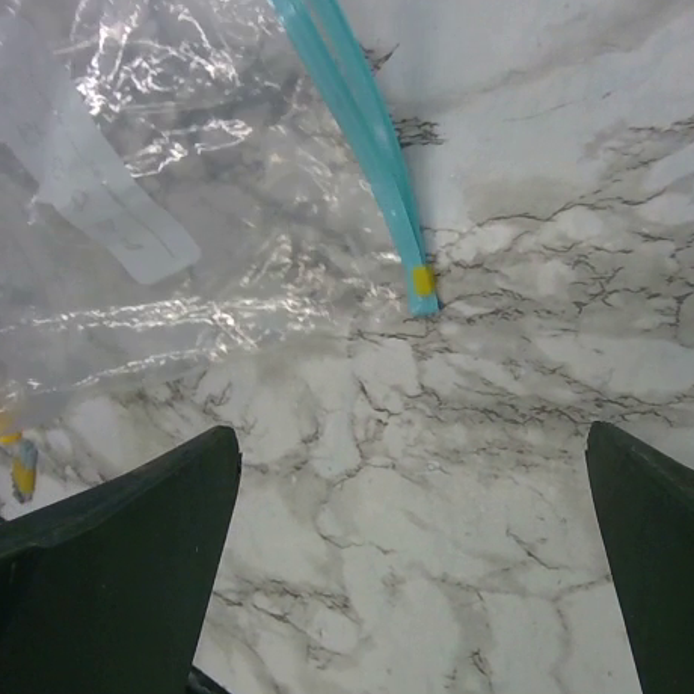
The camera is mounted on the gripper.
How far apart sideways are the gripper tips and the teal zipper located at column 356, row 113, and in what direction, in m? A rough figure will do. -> left 0.03
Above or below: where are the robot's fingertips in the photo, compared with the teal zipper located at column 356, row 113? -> below
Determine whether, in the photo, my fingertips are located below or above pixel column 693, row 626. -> above
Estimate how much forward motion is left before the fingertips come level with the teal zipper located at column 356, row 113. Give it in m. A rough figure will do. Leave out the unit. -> 0.19
